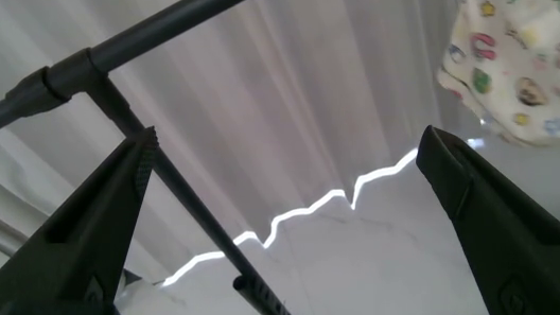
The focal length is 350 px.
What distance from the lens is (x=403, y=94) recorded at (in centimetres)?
133.1

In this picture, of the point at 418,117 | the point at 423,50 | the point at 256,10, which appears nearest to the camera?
the point at 256,10

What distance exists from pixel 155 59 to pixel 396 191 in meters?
1.05

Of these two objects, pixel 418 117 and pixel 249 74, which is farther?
pixel 418 117

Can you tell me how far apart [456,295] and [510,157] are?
606 millimetres

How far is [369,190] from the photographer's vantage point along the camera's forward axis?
150.1 centimetres

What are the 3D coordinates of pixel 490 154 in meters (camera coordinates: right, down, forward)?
(0.826, -0.013, 1.399)

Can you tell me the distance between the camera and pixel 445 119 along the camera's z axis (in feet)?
4.59

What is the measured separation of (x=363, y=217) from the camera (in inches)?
55.97

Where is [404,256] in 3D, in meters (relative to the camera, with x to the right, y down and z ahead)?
(0.436, 0.348, 1.250)

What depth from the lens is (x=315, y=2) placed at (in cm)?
104.5

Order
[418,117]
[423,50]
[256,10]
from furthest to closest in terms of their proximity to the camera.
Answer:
1. [418,117]
2. [423,50]
3. [256,10]

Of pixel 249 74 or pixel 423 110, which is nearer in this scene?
pixel 249 74

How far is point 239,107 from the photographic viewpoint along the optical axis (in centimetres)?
118.7

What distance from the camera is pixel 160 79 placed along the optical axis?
104.8cm

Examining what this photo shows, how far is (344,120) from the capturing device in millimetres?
1338

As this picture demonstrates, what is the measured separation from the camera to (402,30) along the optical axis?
116.3 centimetres

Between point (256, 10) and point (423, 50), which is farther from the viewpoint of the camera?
point (423, 50)

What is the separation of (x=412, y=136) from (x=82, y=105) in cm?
123.9

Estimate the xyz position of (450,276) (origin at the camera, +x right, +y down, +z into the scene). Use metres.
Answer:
(0.547, 0.384, 1.151)

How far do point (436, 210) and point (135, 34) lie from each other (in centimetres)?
129.6

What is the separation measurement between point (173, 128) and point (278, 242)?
0.67m

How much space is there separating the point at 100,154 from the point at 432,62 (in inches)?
47.39
